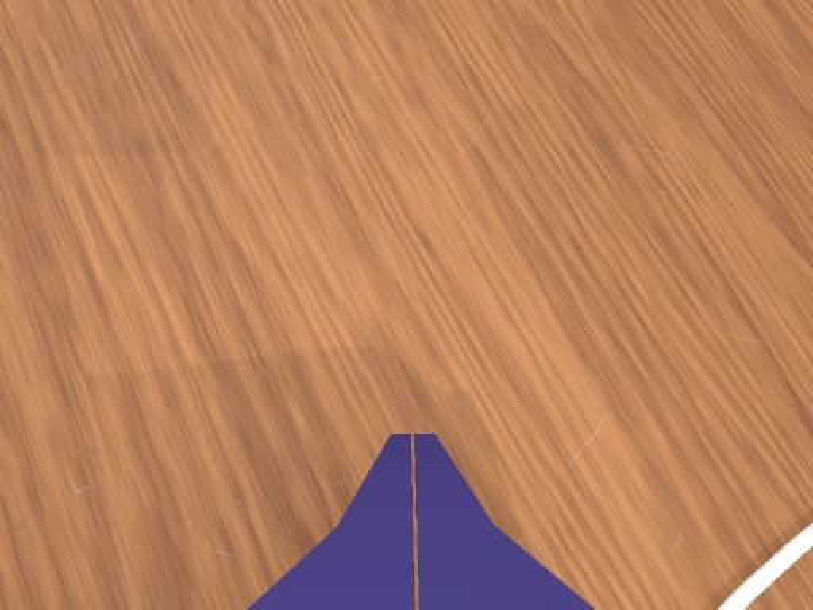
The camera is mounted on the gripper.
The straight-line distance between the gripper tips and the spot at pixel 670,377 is 0.064 m.
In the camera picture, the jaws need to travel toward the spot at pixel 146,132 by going up.
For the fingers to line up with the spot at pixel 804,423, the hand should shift 0.093 m to the right.
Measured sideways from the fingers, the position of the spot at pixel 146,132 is 0.060 m to the left.
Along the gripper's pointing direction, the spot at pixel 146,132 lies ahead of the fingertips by 0.044 m.
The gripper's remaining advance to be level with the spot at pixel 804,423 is 0.017 m.
